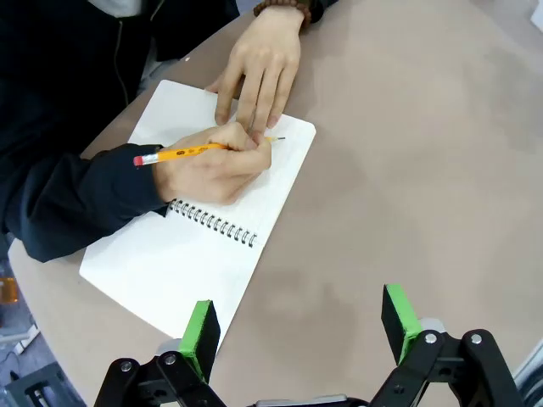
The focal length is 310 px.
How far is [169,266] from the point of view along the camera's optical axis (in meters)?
0.33

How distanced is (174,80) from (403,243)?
13.23 inches

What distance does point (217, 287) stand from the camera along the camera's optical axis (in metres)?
0.32

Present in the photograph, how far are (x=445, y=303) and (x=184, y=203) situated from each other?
30.6 cm

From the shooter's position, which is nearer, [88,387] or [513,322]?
[513,322]

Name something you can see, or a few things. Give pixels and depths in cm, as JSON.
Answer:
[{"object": "white spiral-bound notebook", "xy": [170, 264], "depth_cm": 32.6}]

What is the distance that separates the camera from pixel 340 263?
11.92 inches

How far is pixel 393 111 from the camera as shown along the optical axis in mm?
315

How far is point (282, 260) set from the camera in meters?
0.31

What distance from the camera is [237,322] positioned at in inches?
12.16

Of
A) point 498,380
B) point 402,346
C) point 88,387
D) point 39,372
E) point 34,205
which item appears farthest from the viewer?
point 39,372

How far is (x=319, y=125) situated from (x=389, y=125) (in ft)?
0.26

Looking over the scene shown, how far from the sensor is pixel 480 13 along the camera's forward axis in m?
0.32

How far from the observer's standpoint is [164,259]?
0.33 metres

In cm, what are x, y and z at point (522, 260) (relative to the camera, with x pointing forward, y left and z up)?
(27.1, -29.4, -6.2)

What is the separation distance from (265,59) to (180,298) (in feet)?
0.88

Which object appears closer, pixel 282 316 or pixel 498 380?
pixel 498 380

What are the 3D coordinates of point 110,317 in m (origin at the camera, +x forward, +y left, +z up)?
(0.329, 0.199, -0.136)
